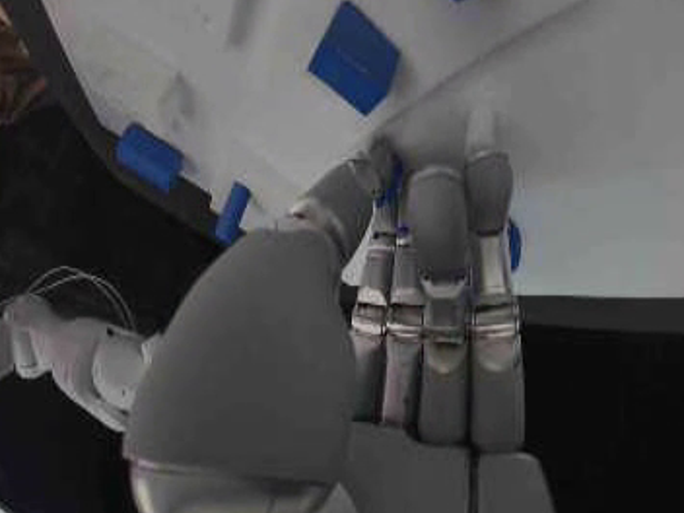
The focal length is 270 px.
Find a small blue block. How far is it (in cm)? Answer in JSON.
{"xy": [352, 57], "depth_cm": 5.8}
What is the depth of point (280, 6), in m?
0.07
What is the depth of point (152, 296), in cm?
64.6
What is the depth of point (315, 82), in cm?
9.6
